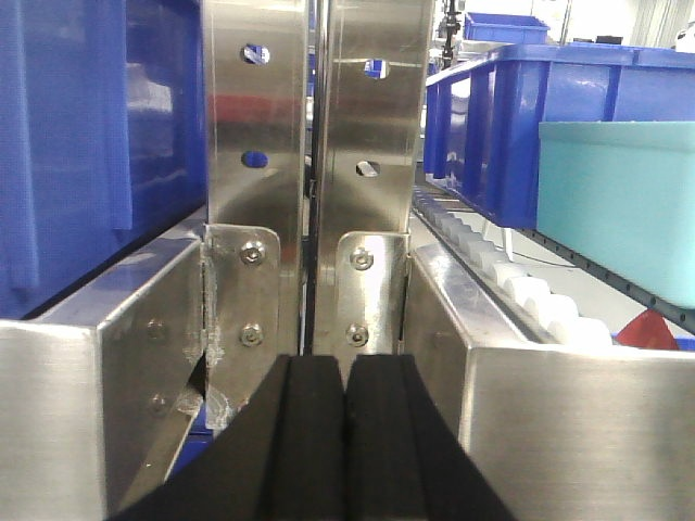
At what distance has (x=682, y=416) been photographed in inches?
6.04

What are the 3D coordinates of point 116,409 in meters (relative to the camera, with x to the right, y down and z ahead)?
(-0.064, 0.051, 0.158)

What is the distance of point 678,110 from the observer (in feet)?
1.68

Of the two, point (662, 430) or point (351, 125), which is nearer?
point (662, 430)

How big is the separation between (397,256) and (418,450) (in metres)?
0.20

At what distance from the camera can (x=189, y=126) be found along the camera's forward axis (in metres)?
0.44

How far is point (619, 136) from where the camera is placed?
359mm

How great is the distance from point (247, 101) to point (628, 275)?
0.31m

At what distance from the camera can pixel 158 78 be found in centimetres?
35.1

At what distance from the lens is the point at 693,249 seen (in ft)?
1.05

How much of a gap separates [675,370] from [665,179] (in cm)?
20.9

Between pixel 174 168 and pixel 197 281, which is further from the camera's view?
pixel 174 168

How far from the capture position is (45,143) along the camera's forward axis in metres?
0.21

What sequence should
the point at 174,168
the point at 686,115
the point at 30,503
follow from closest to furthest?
the point at 30,503
the point at 174,168
the point at 686,115

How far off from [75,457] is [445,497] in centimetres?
12.4

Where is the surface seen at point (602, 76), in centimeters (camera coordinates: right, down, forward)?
(24.2, -14.6, 49.0)

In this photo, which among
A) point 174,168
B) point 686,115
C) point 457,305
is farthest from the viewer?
point 686,115

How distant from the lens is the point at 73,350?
0.483 ft

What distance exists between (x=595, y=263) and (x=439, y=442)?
41.7 cm

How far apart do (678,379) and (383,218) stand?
14.2 centimetres

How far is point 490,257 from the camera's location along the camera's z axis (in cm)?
34.6

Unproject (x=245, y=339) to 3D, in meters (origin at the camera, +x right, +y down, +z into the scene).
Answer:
(-0.046, 0.053, 0.276)

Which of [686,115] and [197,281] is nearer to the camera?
[197,281]
